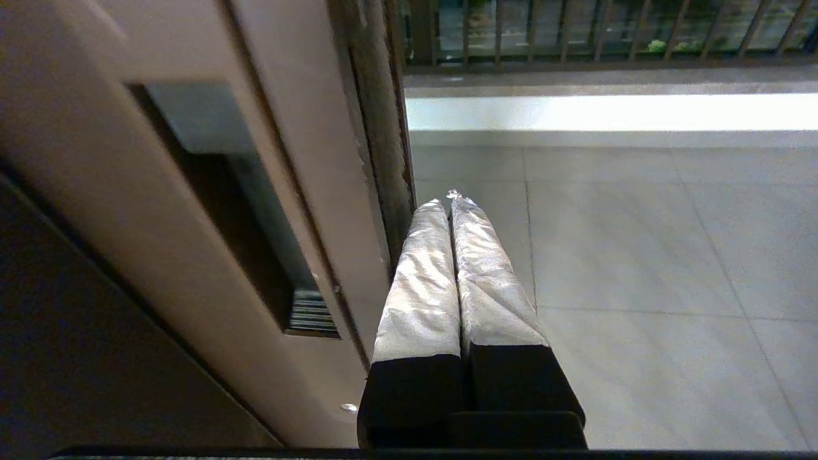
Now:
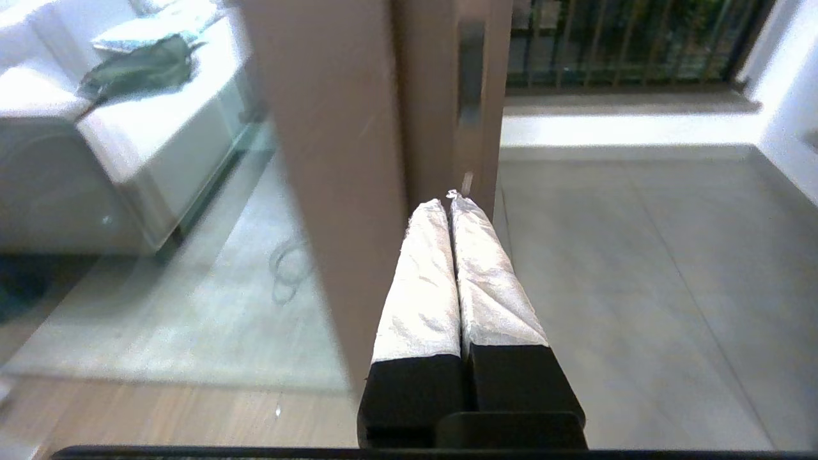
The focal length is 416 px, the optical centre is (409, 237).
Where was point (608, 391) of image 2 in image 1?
[639, 439]
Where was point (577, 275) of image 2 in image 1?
[609, 290]
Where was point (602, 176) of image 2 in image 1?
[646, 168]
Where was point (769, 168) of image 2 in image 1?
out of view
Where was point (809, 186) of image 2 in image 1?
out of view
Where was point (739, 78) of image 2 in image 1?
out of view
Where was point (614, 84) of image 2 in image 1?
[666, 56]
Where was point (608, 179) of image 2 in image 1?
[652, 172]
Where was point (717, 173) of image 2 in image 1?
[788, 166]
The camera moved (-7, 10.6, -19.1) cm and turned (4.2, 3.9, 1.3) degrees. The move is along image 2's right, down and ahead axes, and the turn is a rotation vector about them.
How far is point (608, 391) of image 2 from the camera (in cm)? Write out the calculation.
Match in image 1: (639, 439)
Lens distortion: small
Corrected for the turn = (639, 439) rotated by (-4.2, -3.9, -1.3) degrees = (616, 465)
Disparity in y = 465 − 391 = 74 px
Pixels from centre = 465 − 237 = 228 px
Depth = (focal length × move down − pixels from centre × move ahead) ÷ disparity = (416 × 10.6 − 228 × (-19.1)) ÷ 74 = (4409.6 − (-4354.8)) ÷ 74 = 8764.4 ÷ 74 = 118.4 cm
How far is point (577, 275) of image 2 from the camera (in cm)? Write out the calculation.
Match in image 1: (609, 290)
Lens distortion: small
Corrected for the turn = (609, 290) rotated by (-4.2, -3.9, -1.3) degrees = (579, 315)
Disparity in y = 315 − 275 = 40 px
Pixels from centre = 315 − 237 = 78 px
Depth = (focal length × move down − pixels from centre × move ahead) ÷ disparity = (416 × 10.6 − 78 × (-19.1)) ÷ 40 = (4409.6 − (-1489.8)) ÷ 40 = 5899.4 ÷ 40 = 147.5 cm
